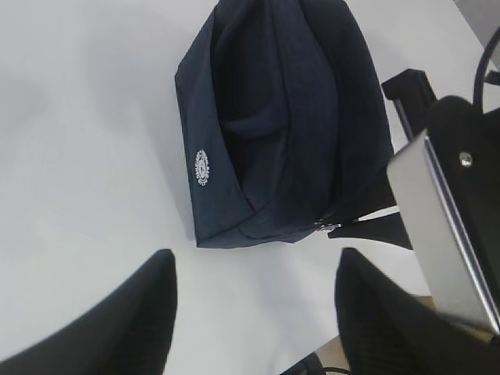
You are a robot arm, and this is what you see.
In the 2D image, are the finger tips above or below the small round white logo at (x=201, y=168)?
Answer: below
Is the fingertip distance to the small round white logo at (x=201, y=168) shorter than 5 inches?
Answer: no
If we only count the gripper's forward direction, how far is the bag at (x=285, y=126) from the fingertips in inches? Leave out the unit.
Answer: 5.7
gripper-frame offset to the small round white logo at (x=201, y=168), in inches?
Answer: left 1.8, then down 1.8, then forward 8.7
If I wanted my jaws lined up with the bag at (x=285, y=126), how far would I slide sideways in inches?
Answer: right 0.8
